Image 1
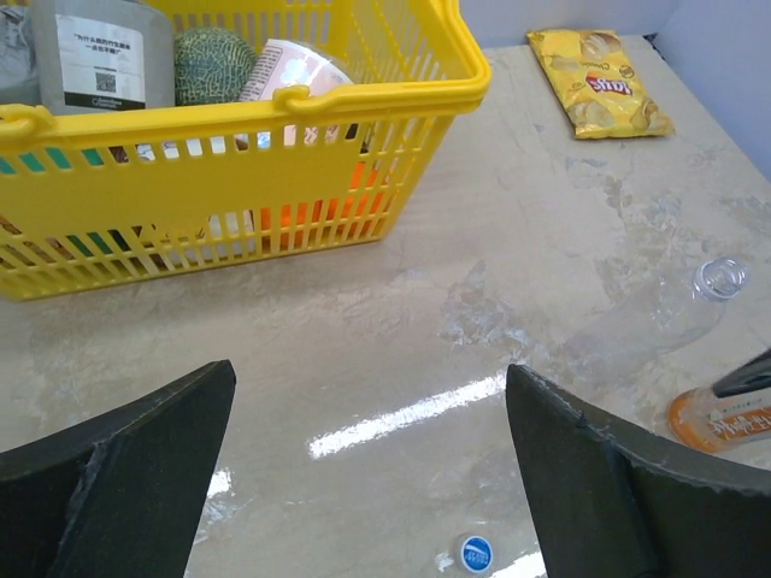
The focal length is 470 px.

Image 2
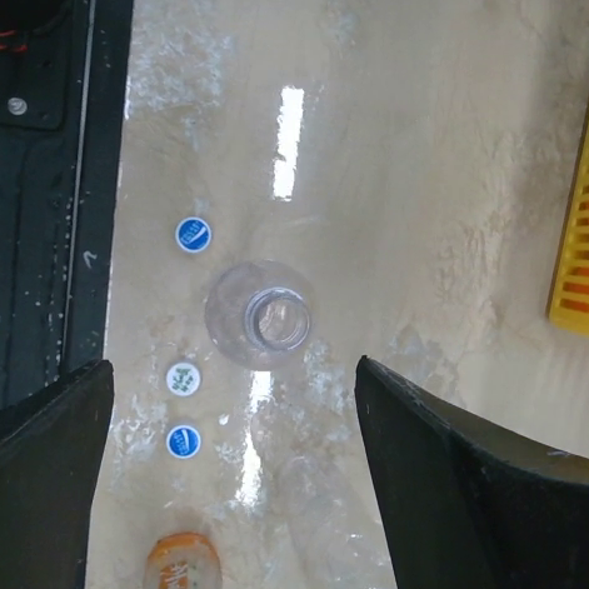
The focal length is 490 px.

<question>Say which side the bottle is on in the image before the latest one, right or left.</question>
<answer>right</answer>
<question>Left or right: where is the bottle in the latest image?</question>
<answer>left</answer>
